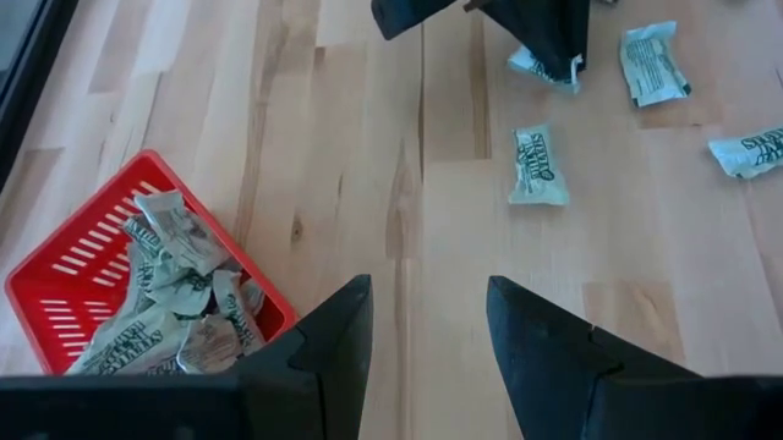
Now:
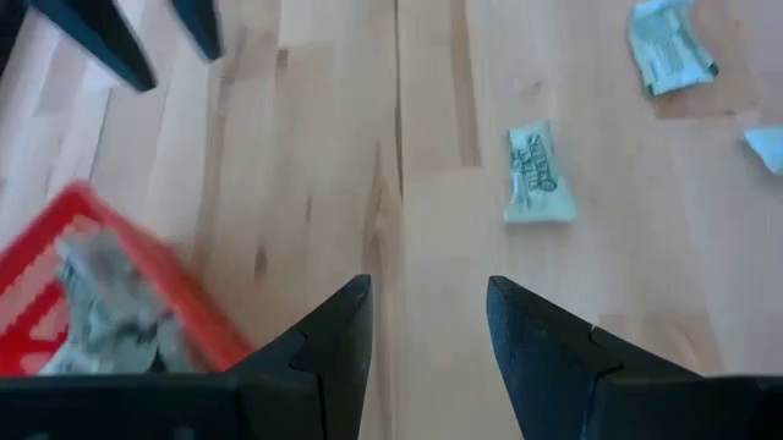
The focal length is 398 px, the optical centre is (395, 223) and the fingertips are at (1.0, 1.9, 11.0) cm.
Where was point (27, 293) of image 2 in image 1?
[98, 242]
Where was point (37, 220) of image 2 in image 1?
[114, 180]
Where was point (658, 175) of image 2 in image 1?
[638, 173]
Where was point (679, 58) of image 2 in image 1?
[660, 77]
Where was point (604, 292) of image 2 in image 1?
[587, 263]
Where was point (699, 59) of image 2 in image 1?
[676, 79]
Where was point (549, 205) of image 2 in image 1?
[547, 192]
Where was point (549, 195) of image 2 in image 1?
[547, 183]
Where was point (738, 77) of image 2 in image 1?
[707, 96]
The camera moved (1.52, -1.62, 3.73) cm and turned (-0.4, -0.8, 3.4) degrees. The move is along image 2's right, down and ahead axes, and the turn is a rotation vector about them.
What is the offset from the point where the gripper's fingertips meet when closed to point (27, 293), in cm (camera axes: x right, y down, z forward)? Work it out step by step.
Match in image 1: (98, 242)
Lens distortion: small
Without the rotation = (98, 242) rotated by (0.4, 0.8, -3.4) degrees = (108, 256)
Parallax in x = 108 − 27 = 81 px
Pixels from centre = 108 − 395 = -287 px
Depth = (focal length × move right − pixels from centre × move ahead) / parallax = (398 × 1.52 − (-287) × 3.73) / 81 = (604.96 − (-1070.51)) / 81 = 1675.47 / 81 = 20.7 cm
Right of the camera ≈ -19.4 cm
Down from the camera ≈ 3.7 cm
From the fingertips = (right, down, depth) − fingertips = (-19.4, 3.7, 20.7) − (1.0, 1.9, 11.0) = (-20.4, 1.8, 9.7) cm
Between the fingers? no
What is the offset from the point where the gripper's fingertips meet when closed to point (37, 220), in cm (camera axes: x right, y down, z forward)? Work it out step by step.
Match in image 1: (114, 180)
Lens distortion: small
Without the rotation = (114, 180) rotated by (0.4, 0.8, -3.4) degrees = (120, 194)
Parallax in x = 120 − 37 = 83 px
Pixels from centre = 120 − 395 = -275 px
Depth = (focal length × move right − pixels from centre × move ahead) / parallax = (398 × 1.52 − (-275) × 3.73) / 83 = (604.96 − (-1025.75)) / 83 = 1630.71 / 83 = 19.6 cm
Right of the camera ≈ -17.9 cm
Down from the camera ≈ -0.1 cm
From the fingertips = (right, down, depth) − fingertips = (-17.9, -0.1, 19.6) − (1.0, 1.9, 11.0) = (-18.9, -2.0, 8.6) cm
Between the fingers? no
